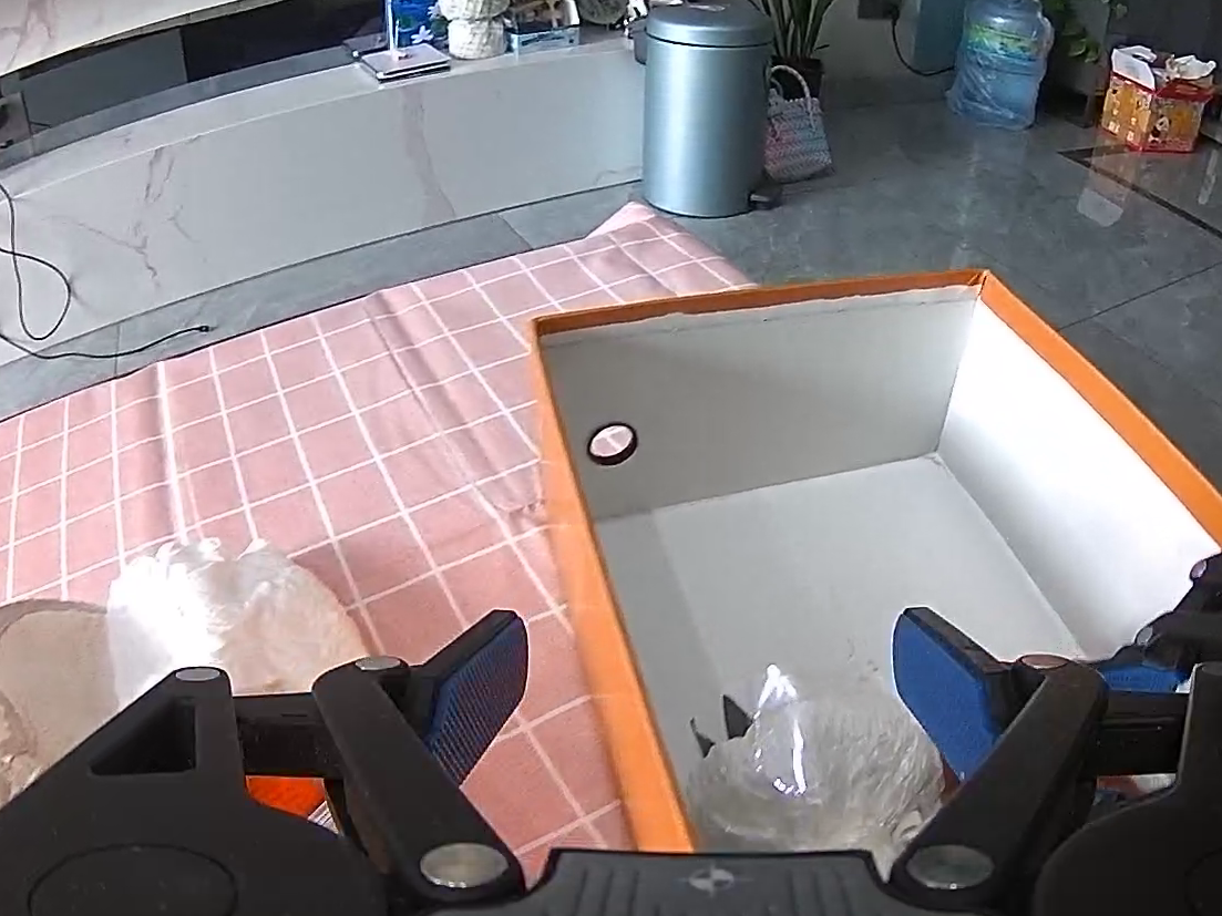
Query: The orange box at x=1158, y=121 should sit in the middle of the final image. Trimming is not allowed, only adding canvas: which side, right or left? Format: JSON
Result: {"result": "right"}
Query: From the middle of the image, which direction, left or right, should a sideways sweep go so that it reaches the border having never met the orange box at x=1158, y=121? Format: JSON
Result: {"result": "left"}
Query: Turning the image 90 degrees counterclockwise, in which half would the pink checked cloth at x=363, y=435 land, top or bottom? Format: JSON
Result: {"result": "bottom"}
